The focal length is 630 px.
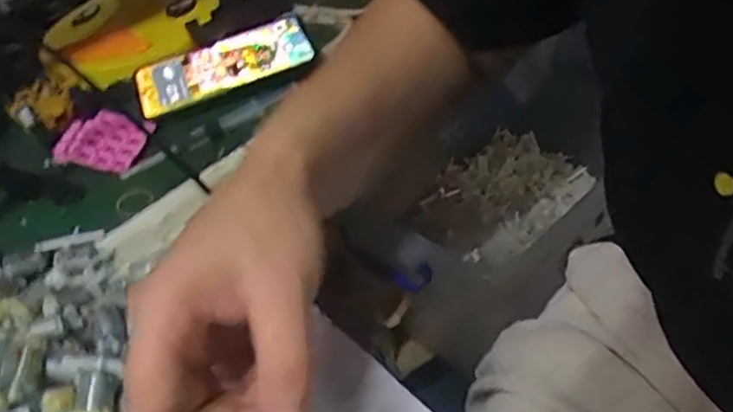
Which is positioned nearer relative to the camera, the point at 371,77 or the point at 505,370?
the point at 371,77

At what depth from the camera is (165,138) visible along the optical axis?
0.527m

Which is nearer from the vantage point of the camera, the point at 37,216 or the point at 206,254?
the point at 206,254

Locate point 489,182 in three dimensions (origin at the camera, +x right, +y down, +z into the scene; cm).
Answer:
(21.5, -4.1, 111.3)

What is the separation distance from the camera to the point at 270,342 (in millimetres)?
231

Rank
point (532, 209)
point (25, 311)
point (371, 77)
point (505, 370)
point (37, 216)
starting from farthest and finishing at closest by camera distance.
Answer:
point (532, 209) → point (37, 216) → point (505, 370) → point (25, 311) → point (371, 77)

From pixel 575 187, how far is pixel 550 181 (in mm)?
44

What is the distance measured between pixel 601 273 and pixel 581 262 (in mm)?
23

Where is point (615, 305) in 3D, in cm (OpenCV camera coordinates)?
(15.8, 6.4, 40.4)

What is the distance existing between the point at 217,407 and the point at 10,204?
361 mm

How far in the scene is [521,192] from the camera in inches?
43.21

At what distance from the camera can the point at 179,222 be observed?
0.448m

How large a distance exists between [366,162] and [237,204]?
0.097 m

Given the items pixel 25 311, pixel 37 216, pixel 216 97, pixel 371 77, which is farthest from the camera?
pixel 216 97

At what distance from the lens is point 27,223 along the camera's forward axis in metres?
0.490

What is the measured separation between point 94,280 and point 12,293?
0.058 metres

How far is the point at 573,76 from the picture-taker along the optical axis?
1163mm

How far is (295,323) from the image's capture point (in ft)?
0.777

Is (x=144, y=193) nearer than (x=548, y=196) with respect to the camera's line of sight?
Yes

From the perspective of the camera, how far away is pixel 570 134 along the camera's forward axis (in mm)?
1152

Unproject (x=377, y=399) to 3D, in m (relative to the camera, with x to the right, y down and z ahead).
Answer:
(0.006, 0.105, 0.337)

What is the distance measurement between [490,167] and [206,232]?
3.044 feet

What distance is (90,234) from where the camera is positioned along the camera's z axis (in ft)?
1.480
